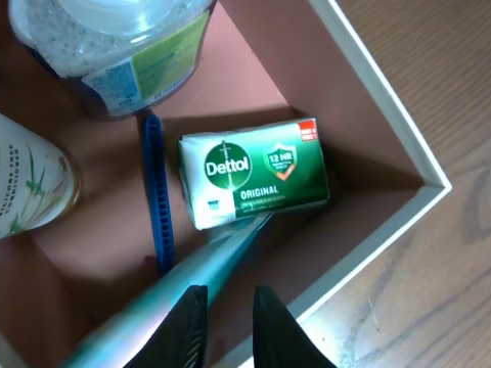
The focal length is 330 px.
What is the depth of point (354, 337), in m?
0.239
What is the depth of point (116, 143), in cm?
21.1
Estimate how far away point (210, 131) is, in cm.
22.1
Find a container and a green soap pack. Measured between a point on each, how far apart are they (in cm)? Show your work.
Container: pixel (288, 67), depth ≈ 19.9 cm
Green soap pack: pixel (253, 169), depth ≈ 19.7 cm
Difference across the image ≈ 6.5 cm
Depth difference = 19.9 − 19.7 = 0.2 cm
Straight-line distance = √(difference across the image² + depth difference²) = √(6.5² + 0.2²) = 6.5 cm
